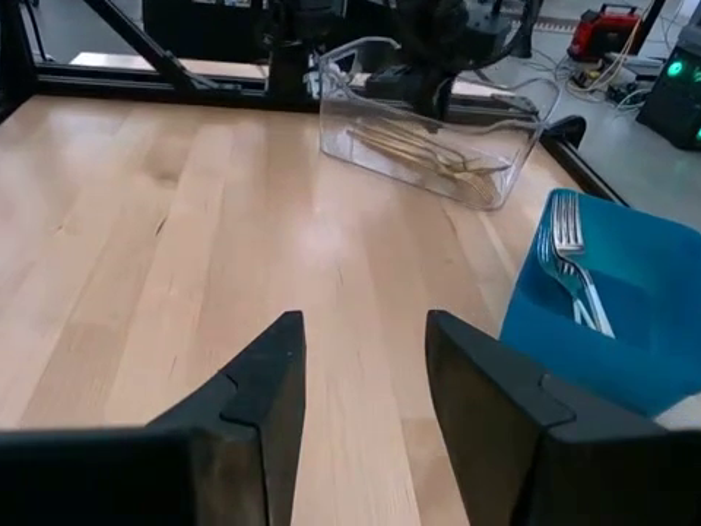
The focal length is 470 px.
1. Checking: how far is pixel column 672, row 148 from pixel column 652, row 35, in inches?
Estimated: 50.3 in.
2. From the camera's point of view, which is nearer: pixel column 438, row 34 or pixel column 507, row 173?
It looks like pixel column 438, row 34 is nearer.
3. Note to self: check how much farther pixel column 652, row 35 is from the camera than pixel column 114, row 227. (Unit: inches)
Something like 128.2 in.
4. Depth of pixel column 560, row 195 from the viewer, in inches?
I'd say 17.3 in.
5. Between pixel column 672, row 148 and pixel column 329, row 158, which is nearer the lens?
Pixel column 329, row 158 is nearer.
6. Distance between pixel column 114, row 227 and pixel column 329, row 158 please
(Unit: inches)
Roughly 10.4 in.
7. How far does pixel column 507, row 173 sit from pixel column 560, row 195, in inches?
Roughly 5.3 in.
